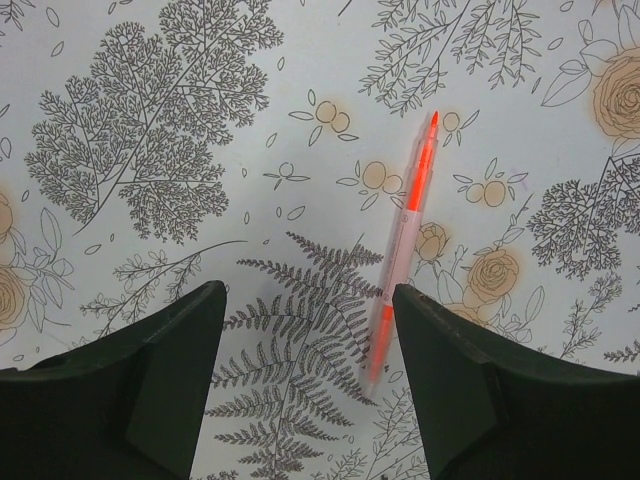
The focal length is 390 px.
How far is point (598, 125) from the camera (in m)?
0.19
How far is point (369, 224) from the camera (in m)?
0.19
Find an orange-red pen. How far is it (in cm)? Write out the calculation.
Pixel: (407, 229)
Opposite edges: (367, 394), (435, 112)
Apparent size = √((435 - 367)² + (394 - 112)²) = 290 px
Physical size ≈ 14.6 cm
Depth = focal length · physical size / apparent size = 390 · 14.6 / 290 = 19.6 cm
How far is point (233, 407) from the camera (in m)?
0.21
